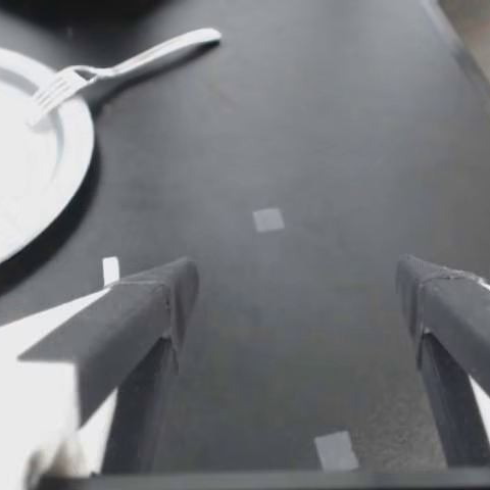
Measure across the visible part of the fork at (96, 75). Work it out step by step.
Real size ≈ 14.6 cm
Opposite edges: (30, 106), (193, 30)
Size in pixels = √((193 - 30)² + (106 - 30)²) = 180 px
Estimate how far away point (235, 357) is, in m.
0.370
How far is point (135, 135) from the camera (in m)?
0.468
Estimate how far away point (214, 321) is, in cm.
38.2
